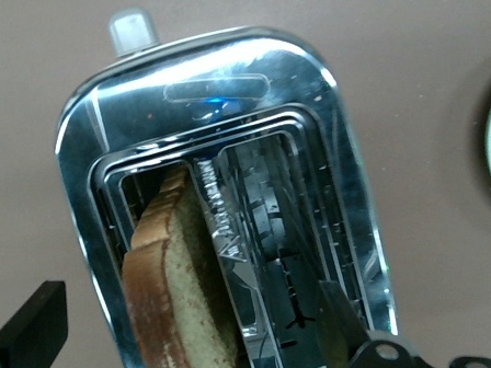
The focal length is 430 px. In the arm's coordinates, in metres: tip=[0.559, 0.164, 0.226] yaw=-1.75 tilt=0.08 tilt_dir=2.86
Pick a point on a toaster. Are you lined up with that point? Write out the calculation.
Toaster: pixel (239, 105)
Going straight down, the gripper lands at: (204, 202)
Error right in the image: about 0.021 m
Error up in the image: about 0.065 m
Image right, in the arm's axes = (cos(yaw), sin(yaw)) = (cos(-1.75), sin(-1.75)) = (-0.178, -0.984)
Image up, in the arm's axes = (-sin(yaw), cos(yaw)) = (0.984, -0.178)
Move = error right * image right + error up * image up = 0.021 * (-0.178, -0.984) + 0.065 * (0.984, -0.178) = (0.060, -0.032) m
New position = tip + move = (0.559, 0.164) + (0.060, -0.032) = (0.619, 0.132) m
Length of the move = sqrt(0.060^2 + (-0.032)^2) = 0.068 m
Lined up (within 0.02 m)? 0.068 >= 0.02, so no
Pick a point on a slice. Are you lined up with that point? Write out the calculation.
Slice: pixel (183, 319)
Going straight down, the gripper lands at: (204, 202)
Error right in the image: about -0.007 m
Error up in the image: about -0.026 m
Image right, in the arm's axes = (cos(yaw), sin(yaw)) = (cos(-1.75), sin(-1.75)) = (-0.178, -0.984)
Image up, in the arm's axes = (-sin(yaw), cos(yaw)) = (0.984, -0.178)
Move = error right * image right + error up * image up = -0.007 * (-0.178, -0.984) + (-0.026) * (0.984, -0.178) = (-0.024, 0.012) m
New position = tip + move = (0.559, 0.164) + (-0.024, 0.012) = (0.535, 0.176) m
Length of the move = sqrt((-0.024)^2 + 0.012^2) = 0.027 m
Lined up (within 0.02 m)? 0.027 >= 0.02, so no
